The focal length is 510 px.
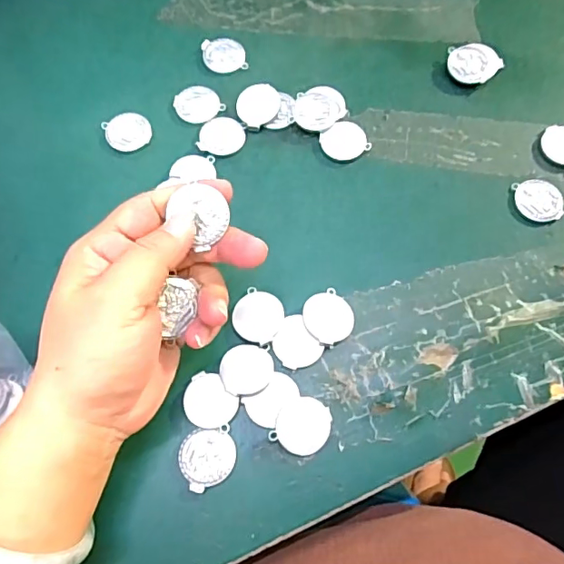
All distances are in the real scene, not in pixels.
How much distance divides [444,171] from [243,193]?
13.3 cm

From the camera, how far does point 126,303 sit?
0.20 meters

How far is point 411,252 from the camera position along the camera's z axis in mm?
312

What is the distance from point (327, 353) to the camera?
0.29 metres

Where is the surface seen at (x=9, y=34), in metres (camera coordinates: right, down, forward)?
(-0.200, -0.181, 0.371)

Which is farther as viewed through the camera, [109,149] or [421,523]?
[109,149]

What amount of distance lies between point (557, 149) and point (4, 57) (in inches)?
15.29

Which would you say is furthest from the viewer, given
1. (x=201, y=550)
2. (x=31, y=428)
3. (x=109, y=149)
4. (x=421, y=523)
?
(x=109, y=149)

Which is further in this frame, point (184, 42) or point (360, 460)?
point (184, 42)

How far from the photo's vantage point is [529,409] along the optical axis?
281 millimetres

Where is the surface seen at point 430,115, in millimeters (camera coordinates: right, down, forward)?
(102, -113, 345)

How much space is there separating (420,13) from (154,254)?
29.5 centimetres

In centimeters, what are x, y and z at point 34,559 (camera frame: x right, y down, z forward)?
(-9.7, 10.9, 19.9)

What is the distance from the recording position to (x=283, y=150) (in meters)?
0.34

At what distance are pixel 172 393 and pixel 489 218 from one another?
222 mm

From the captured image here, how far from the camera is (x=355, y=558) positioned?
0.941ft

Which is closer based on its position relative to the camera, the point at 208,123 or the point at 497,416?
the point at 497,416

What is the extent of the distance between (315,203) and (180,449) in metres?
0.17

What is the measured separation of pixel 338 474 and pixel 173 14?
33.8cm

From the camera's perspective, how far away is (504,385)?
286 mm

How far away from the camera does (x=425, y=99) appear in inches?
13.78

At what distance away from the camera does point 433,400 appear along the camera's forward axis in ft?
0.92

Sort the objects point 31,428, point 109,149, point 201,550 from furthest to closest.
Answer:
point 109,149 → point 201,550 → point 31,428
